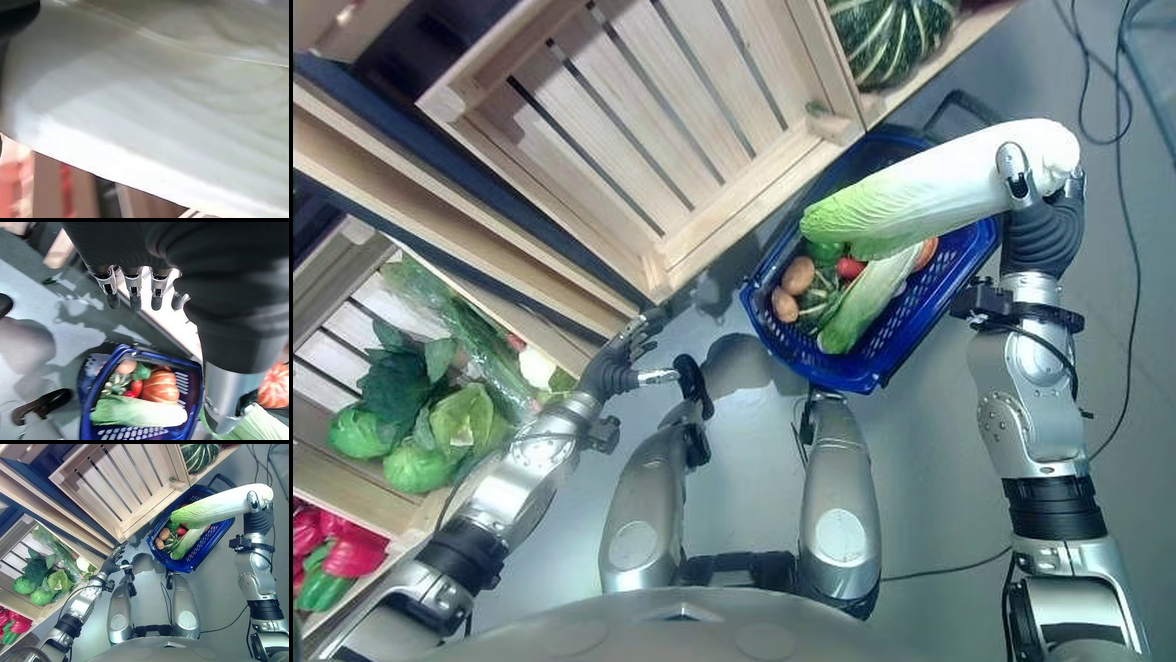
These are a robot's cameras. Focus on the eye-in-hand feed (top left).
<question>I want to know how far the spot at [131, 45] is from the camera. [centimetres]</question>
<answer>9.6 centimetres</answer>
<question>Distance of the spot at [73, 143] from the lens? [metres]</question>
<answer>0.100 metres</answer>
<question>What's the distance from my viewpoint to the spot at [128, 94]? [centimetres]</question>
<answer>9.5 centimetres</answer>
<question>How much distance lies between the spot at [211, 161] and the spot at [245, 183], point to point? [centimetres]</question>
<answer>1.5 centimetres</answer>
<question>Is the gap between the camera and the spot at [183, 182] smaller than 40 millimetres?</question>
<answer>no</answer>
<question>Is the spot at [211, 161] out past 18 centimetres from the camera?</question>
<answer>no</answer>
